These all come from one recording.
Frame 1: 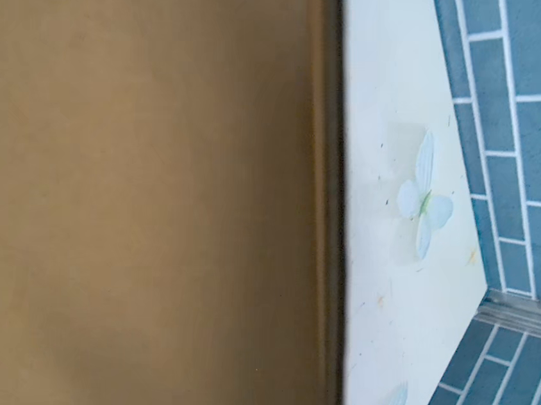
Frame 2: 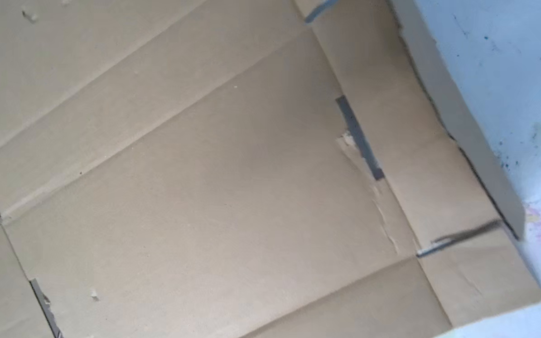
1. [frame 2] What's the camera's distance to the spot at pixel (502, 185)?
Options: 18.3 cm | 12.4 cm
18.3 cm
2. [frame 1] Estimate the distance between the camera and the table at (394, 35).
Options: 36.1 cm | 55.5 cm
36.1 cm
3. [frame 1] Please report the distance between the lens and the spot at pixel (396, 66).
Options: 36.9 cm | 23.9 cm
36.9 cm
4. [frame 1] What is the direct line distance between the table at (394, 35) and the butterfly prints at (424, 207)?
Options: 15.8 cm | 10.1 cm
15.8 cm
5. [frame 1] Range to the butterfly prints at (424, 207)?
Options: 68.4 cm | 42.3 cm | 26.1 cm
42.3 cm
